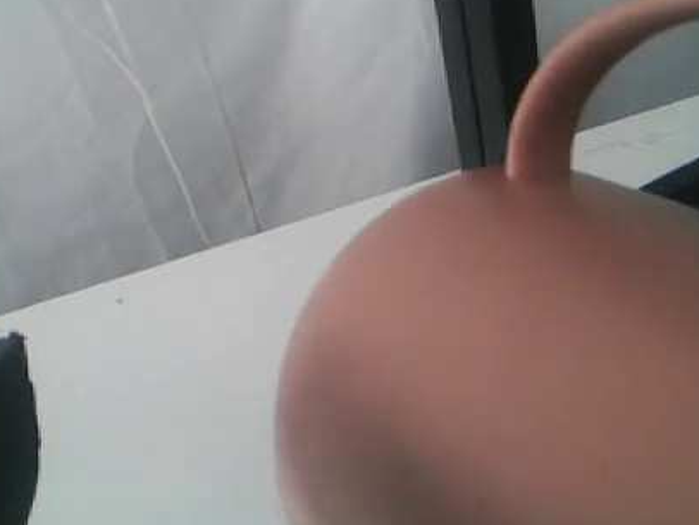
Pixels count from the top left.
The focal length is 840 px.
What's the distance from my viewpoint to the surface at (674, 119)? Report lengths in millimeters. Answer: 608 mm
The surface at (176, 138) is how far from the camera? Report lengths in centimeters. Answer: 65.4 cm
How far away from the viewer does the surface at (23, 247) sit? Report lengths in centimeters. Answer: 67.5 cm
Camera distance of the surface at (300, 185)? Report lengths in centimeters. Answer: 70.0 cm
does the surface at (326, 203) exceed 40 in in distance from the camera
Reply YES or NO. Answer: NO
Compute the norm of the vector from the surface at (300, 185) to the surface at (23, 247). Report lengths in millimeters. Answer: 232 mm
